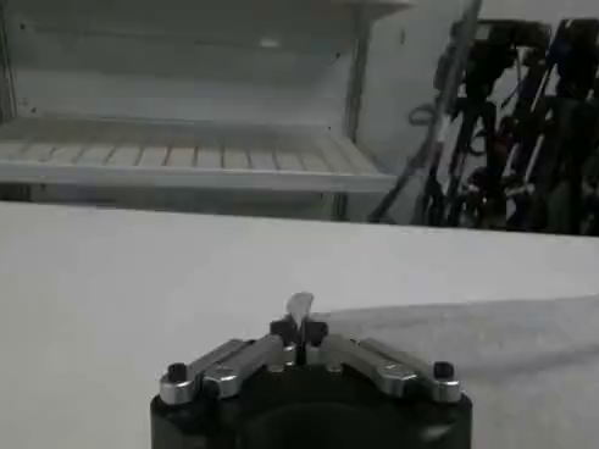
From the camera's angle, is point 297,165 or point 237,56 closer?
point 297,165

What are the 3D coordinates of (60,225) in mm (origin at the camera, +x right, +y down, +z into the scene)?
(-248, 1, 399)

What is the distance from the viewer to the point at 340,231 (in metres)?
0.473

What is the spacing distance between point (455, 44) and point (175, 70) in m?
0.684

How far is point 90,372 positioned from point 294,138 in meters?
0.889

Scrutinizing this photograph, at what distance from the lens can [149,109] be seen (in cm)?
105.8

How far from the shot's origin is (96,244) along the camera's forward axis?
37.5cm

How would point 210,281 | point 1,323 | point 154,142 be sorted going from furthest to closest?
point 154,142 > point 210,281 > point 1,323

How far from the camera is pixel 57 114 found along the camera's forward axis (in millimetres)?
1013

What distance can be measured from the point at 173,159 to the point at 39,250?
0.510m

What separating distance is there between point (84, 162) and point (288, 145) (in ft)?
1.537

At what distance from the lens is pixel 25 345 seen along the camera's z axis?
0.252 m

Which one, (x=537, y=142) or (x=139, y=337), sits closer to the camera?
(x=139, y=337)

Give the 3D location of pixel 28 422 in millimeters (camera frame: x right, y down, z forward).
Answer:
(-147, 107, 206)

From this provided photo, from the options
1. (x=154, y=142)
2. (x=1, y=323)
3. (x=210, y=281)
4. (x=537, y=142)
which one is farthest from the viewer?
(x=537, y=142)

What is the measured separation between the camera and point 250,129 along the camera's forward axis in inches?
42.97

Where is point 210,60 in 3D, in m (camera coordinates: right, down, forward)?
(-0.234, -0.428, 1.039)

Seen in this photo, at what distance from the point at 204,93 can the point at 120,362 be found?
94.2 cm

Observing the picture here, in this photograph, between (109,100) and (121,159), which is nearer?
(121,159)

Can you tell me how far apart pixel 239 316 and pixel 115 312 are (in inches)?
3.69

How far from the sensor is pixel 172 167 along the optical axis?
0.778 metres

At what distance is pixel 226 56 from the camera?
1045mm

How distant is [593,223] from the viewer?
4.076 feet
